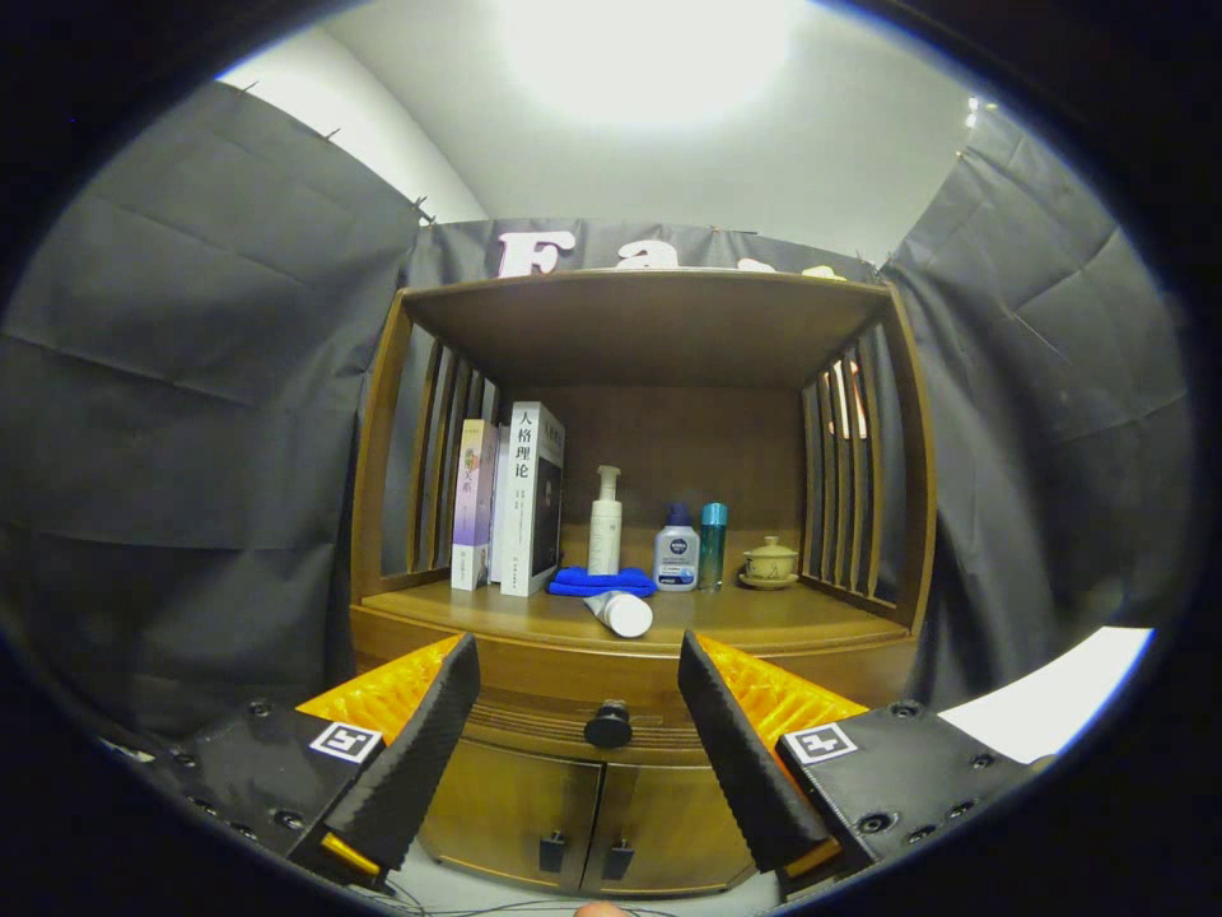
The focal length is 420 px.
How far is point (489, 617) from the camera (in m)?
0.380
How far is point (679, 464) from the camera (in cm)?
68.7
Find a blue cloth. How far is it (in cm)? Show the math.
Position in the image: (572, 581)
Edge pixels: (550, 582), (652, 582)
Size in pixels = 652 - 550 = 102 px
Actual size ~ 13.0 cm
Depth = focal length * actual size / size in pixels = 420 * 13.0 / 102 = 53.5 cm
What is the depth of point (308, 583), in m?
0.738
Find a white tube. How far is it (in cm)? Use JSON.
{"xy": [616, 606], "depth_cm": 33.8}
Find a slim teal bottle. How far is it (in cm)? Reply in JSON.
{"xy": [713, 517], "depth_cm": 56.3}
